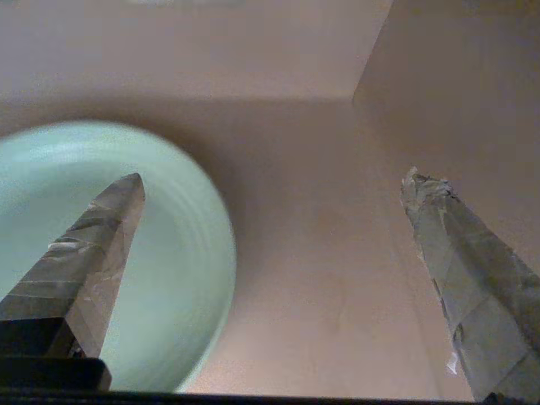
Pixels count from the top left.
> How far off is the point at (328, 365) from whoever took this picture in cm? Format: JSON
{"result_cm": 21.1}
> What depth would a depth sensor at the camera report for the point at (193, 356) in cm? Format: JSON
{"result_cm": 19.6}
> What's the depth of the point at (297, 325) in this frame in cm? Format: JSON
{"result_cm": 22.0}
